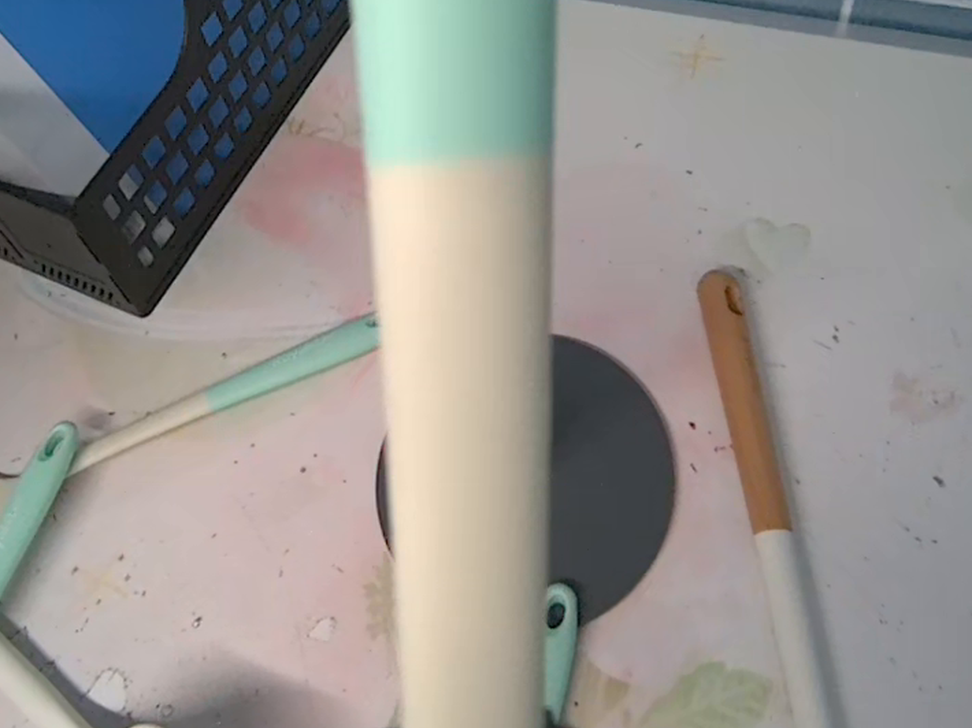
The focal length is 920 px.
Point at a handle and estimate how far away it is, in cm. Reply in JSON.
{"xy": [726, 300], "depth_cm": 46.4}
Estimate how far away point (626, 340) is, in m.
0.48
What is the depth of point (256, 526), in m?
0.45
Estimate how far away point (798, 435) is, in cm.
43.7
